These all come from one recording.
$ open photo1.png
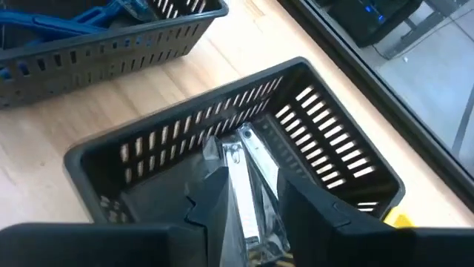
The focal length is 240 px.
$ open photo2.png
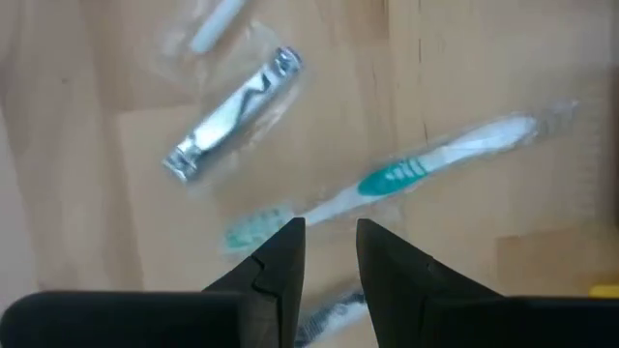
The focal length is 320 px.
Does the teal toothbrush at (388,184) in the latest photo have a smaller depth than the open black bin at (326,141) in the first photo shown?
yes
